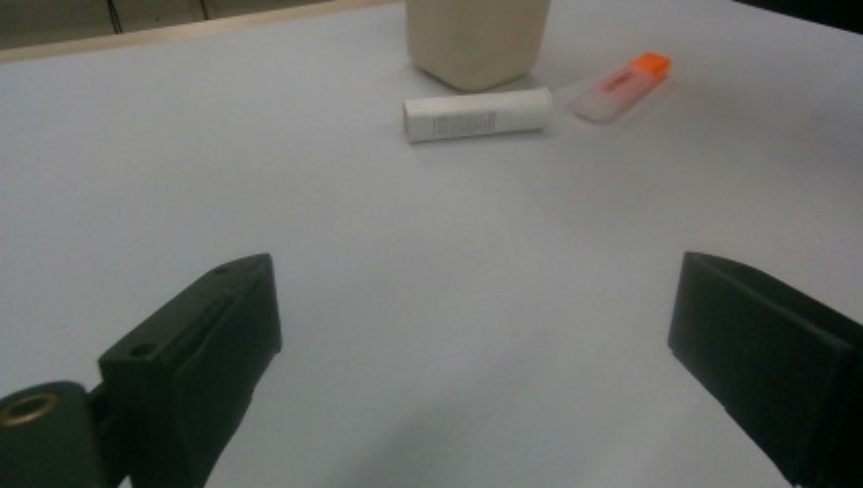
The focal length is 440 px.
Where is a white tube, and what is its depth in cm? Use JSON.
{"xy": [465, 116], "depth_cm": 25.8}
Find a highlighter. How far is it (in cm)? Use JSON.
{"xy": [607, 100], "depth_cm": 29.2}
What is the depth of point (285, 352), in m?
0.16
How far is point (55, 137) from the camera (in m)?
0.25
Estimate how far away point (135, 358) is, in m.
0.06
